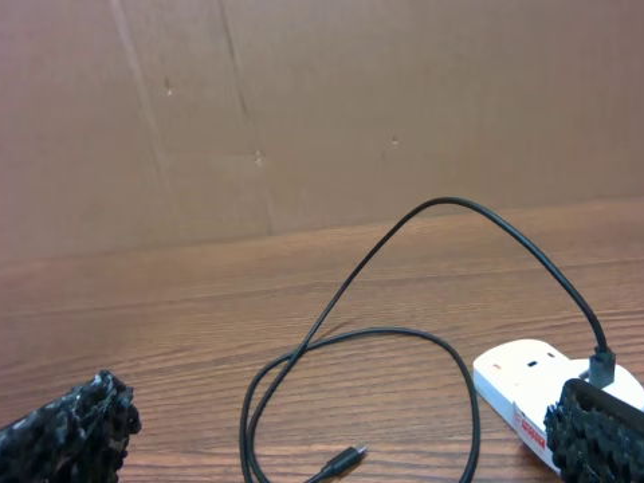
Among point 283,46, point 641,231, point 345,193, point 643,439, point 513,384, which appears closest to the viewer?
point 643,439

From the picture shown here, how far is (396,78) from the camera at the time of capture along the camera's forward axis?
55.4 centimetres

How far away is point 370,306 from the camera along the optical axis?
44.7cm

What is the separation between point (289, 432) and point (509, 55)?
1.625 feet

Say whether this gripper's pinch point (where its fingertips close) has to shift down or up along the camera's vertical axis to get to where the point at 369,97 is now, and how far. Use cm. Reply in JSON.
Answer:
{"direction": "up", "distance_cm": 22.4}

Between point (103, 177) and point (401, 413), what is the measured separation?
0.563 m

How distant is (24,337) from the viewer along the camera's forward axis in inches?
20.34

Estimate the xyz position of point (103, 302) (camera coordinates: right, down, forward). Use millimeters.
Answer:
(-273, 77, 561)

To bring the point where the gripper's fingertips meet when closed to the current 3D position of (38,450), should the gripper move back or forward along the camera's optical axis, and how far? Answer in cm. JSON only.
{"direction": "back", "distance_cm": 2.5}

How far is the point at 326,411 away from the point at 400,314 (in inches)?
5.14

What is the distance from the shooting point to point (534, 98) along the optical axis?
0.540 m

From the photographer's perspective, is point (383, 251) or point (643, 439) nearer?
point (643, 439)

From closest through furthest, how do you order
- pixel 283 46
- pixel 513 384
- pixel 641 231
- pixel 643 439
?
pixel 643 439 → pixel 513 384 → pixel 641 231 → pixel 283 46

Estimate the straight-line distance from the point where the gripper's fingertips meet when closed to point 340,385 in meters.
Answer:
0.272

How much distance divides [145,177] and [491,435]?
1.879 ft

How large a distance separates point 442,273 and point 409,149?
196 mm

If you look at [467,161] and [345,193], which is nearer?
[467,161]

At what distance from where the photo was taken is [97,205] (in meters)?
0.685

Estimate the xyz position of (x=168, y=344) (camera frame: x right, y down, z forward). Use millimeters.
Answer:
(-155, 104, 452)

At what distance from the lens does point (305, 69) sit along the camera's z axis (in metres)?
0.564

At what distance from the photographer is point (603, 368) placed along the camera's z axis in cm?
22.5

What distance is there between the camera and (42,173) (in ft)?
2.212

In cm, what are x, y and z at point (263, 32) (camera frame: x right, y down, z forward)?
(-7.3, -26.4, 55.2)

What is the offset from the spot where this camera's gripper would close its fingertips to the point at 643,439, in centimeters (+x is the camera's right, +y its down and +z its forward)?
(4.5, -0.3, -2.9)

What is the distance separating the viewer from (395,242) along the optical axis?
569mm

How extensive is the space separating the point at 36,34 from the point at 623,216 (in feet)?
2.598

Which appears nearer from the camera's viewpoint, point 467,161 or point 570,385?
point 570,385
